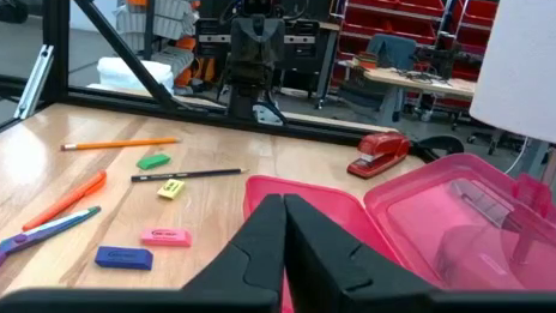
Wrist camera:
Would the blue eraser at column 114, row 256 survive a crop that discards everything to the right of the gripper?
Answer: yes
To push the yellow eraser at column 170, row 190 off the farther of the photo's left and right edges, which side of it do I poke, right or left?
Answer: left
